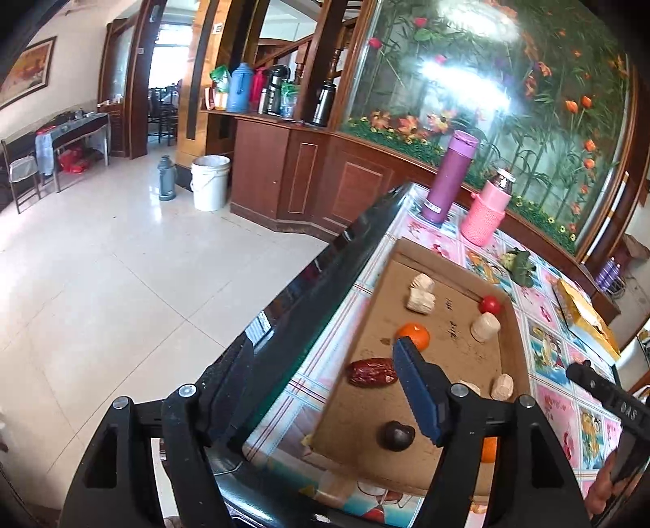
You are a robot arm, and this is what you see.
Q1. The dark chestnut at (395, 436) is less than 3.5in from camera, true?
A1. No.

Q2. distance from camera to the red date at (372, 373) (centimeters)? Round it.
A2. Looks like 19cm.

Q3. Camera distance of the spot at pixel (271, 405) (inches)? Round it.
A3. 7in.

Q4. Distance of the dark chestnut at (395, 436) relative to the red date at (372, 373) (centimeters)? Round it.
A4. It's about 6cm.

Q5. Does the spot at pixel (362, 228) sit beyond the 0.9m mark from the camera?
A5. No.

